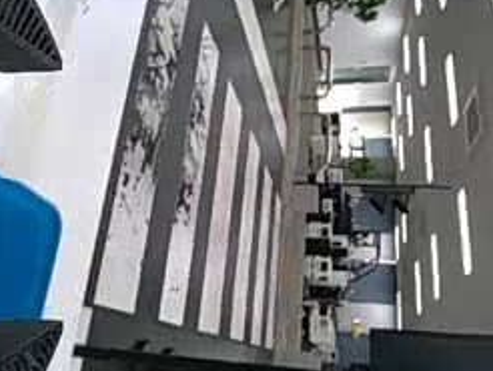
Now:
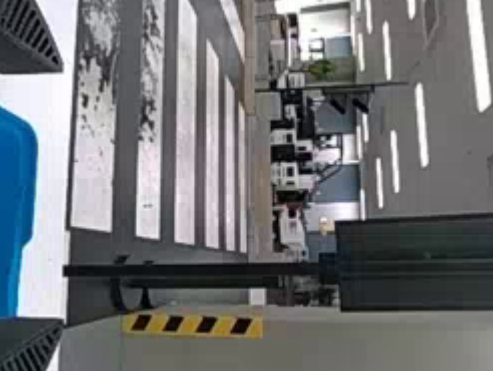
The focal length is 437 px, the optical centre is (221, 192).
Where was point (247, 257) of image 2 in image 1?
[272, 354]
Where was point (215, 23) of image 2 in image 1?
[259, 116]
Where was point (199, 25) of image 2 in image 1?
[243, 117]
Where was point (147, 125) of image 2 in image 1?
[183, 208]
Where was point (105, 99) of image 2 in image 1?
[145, 180]
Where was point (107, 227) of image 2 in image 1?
[130, 308]
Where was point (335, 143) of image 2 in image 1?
[372, 241]
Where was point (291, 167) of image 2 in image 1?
[325, 262]
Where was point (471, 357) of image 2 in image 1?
out of view
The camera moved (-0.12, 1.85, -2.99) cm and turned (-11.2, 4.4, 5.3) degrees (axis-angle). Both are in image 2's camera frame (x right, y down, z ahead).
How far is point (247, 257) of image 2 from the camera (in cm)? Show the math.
In image 1: (272, 354)
Lens distortion: small
With the camera's turn undone = (272, 354) rotated by (11.2, -4.4, -5.3) degrees = (247, 258)
Shift in y = 258 - 257 = 1 px, too small to triangulate
Estimated depth: about 663.2 cm
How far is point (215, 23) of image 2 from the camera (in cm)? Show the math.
In image 1: (259, 116)
Lens distortion: small
With the camera's turn undone = (259, 116) rotated by (11.2, -4.4, -5.3) degrees = (215, 22)
Shift in y = 22 - 23 = -1 px, too small to triangulate
Estimated depth: about 502.0 cm
